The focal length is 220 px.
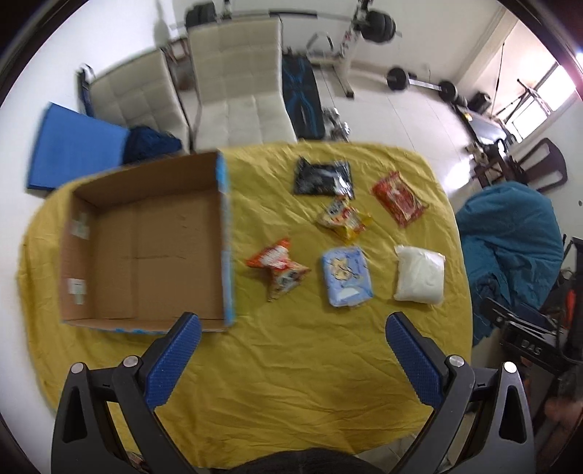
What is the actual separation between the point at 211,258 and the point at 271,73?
32.33 inches

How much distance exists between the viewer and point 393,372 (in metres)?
0.32

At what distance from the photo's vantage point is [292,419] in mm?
285

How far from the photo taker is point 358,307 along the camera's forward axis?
0.36 metres

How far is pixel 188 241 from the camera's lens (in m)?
0.38

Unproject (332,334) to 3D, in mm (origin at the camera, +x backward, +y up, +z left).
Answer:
(-345, -147, -65)

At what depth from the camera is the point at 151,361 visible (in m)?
0.07

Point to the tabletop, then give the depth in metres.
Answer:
(291, 383), 0.310 metres

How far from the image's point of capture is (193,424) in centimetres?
26.9

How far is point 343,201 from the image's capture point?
423 millimetres

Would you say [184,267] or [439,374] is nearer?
[439,374]

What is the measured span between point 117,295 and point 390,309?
20.85 inches

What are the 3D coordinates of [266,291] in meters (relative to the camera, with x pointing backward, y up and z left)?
(-0.365, -0.075, 0.044)

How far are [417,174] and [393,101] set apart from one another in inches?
69.75

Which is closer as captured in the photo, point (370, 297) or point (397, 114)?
point (370, 297)

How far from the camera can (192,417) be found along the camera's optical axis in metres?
0.27

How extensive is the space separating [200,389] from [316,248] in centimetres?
33.2

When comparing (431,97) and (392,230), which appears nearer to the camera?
(392,230)
